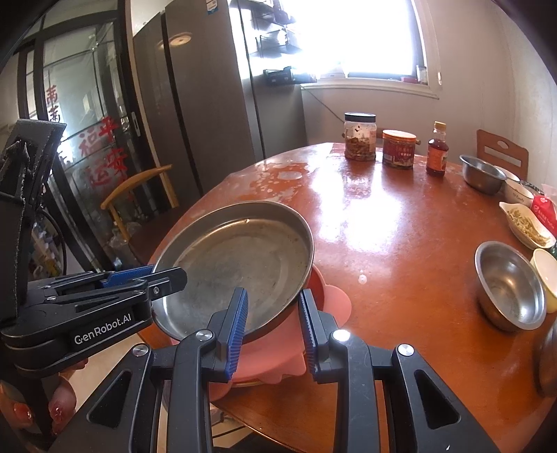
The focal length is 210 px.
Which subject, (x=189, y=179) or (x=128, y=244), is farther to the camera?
(x=189, y=179)

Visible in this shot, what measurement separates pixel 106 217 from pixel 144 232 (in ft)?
1.869

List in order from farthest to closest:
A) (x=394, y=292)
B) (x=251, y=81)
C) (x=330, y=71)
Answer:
(x=330, y=71) → (x=251, y=81) → (x=394, y=292)

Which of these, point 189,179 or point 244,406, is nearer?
point 244,406

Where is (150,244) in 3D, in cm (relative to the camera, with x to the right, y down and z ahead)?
(-61.9, 3.2, 94.4)

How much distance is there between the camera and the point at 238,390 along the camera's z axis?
6.15 inches

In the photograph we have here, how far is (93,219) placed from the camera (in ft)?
3.748

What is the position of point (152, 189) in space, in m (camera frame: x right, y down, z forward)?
(-1.021, -0.409, 1.551)

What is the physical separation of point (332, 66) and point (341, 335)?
1564 mm

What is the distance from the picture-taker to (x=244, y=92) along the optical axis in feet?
2.576

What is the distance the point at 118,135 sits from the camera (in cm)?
113.4

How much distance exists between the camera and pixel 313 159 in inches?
24.00

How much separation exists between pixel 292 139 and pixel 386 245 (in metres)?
1.147

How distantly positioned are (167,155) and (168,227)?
611 millimetres

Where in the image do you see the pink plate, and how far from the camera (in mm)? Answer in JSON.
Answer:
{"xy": [278, 362], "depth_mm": 141}

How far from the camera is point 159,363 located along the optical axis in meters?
0.063

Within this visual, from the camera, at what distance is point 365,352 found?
2.61 inches

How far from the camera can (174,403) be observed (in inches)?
1.70
